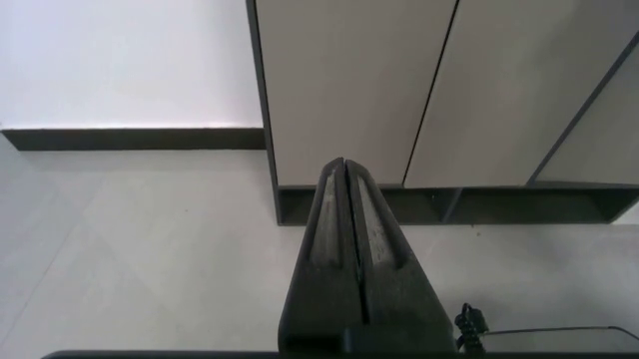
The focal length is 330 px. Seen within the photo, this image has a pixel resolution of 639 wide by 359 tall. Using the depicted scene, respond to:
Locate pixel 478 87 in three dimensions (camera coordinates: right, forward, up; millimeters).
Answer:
(266, 529, 163)

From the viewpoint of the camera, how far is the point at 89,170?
92.1 centimetres

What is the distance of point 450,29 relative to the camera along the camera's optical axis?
1.500 ft

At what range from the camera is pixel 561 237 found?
2.767 ft

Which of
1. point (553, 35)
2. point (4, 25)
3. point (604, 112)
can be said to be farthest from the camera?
point (4, 25)

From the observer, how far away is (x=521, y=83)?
1.726 ft

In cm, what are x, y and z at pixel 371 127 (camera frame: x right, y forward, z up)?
(9.8, 58.2, 10.5)

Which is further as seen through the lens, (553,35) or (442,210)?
(442,210)

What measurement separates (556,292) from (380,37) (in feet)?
2.338

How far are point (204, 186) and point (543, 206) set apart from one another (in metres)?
0.947

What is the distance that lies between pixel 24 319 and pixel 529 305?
3.539 feet

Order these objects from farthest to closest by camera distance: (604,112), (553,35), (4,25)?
(4,25) > (604,112) > (553,35)

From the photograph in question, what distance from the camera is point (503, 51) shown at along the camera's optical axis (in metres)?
0.483

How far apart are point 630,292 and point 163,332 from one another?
3.456 feet

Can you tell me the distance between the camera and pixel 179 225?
2.664 ft

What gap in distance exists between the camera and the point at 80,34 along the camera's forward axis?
2.371 ft

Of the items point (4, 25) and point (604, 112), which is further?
point (4, 25)

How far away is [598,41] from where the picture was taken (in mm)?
477

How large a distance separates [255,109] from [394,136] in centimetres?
45.3

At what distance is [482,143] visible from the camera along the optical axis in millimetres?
625

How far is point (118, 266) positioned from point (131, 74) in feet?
1.548

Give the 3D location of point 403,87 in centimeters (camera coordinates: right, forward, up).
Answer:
(14.0, 52.4, 16.0)

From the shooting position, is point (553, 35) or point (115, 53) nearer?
point (553, 35)
